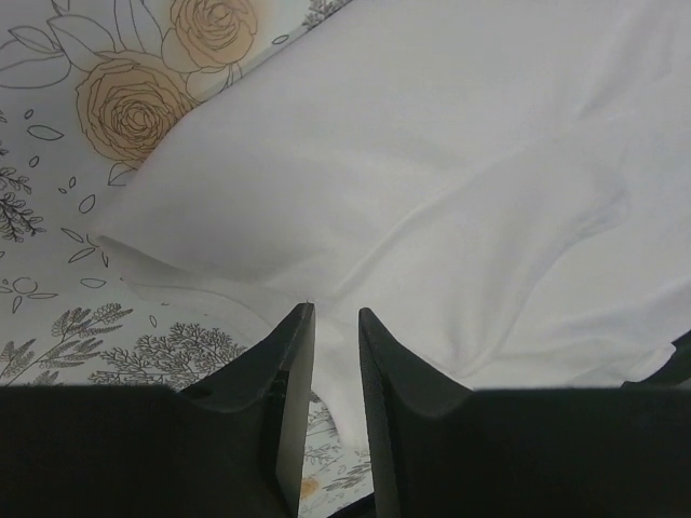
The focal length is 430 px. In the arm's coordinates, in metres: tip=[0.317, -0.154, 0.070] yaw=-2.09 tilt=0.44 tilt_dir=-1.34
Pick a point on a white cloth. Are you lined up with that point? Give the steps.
White cloth: pixel (428, 166)
Where the gripper would land: (298, 244)
Error right in the picture ≈ 0.063 m
Error up in the picture ≈ 0.028 m
Picture right, in the arm's axes = (cos(yaw), sin(yaw)) = (cos(-2.09), sin(-2.09)) = (-0.496, -0.868)
Picture up, in the arm's axes = (-sin(yaw), cos(yaw)) = (0.868, -0.496)
Move = error right × picture right + error up × picture up = 0.063 × (-0.496, -0.868) + 0.028 × (0.868, -0.496) = (-0.007, -0.069) m
New position = tip + move = (0.317, -0.154) + (-0.007, -0.069) = (0.310, -0.223) m
Length of the move = √((-0.007)² + (-0.069)²) = 0.069 m
Lined up (within 0.02 m)? 0.069 ≥ 0.02, so no
